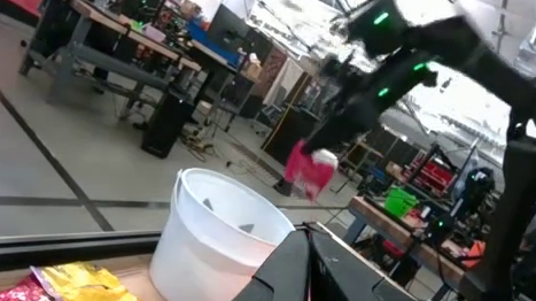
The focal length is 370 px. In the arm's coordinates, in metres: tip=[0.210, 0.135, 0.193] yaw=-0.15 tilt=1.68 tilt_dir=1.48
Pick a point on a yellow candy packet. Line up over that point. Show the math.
Yellow candy packet: at (88, 292)
Going straight down, the gripper lands: below the picture
Error right in the picture ~ -0.089 m
Error up in the picture ~ 0.188 m
Picture right, in the arm's axes = (cos(yaw), sin(yaw)) = (cos(-0.15), sin(-0.15)) = (0.989, -0.149)
Picture up, in the arm's axes = (-sin(yaw), cos(yaw)) = (0.149, 0.989)
Move = error right * picture right + error up * picture up = -0.089 * (0.989, -0.149) + 0.188 * (0.149, 0.989) = (-0.060, 0.199) m
Target = tip + move = (0.210, 0.135) + (-0.060, 0.199) = (0.150, 0.334) m
Distance to move = sqrt((-0.060)**2 + 0.199**2) = 0.208 m
Lined up before the move (within 0.02 m)? 0.208 >= 0.02, so no
